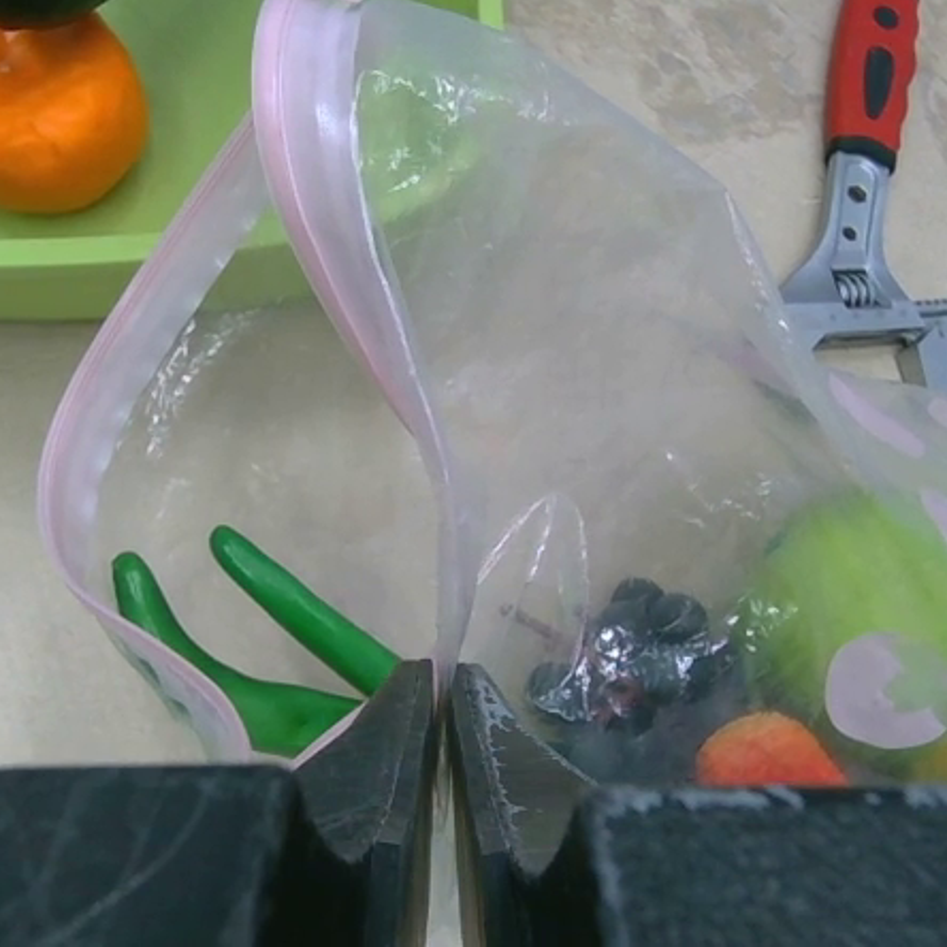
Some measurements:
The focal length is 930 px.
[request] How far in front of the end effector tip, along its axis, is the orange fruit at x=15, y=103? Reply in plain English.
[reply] Along the tool axis, the orange fruit at x=15, y=103 sits beyond the tool tip by 0.202 m.
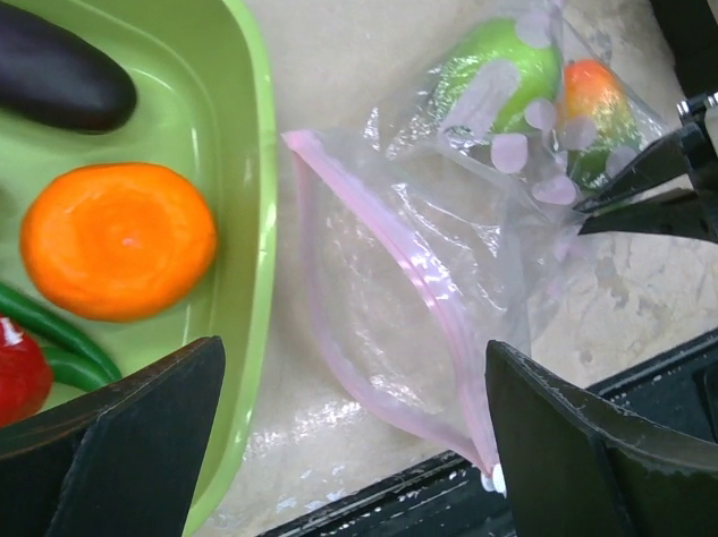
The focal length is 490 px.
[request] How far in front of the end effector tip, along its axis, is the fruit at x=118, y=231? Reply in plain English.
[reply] Along the tool axis, the fruit at x=118, y=231 sits beyond the tool tip by 0.079 m.
